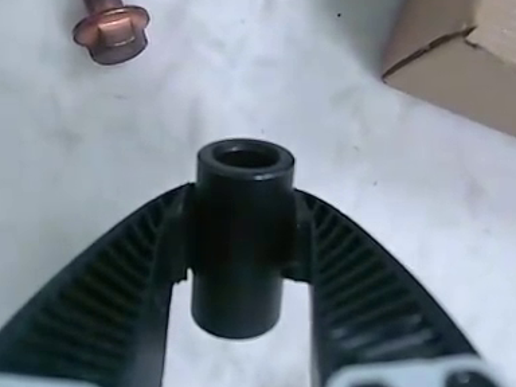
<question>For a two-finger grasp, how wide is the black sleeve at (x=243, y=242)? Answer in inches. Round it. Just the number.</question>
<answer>1</answer>
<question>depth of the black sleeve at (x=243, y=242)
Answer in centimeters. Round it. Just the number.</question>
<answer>12</answer>
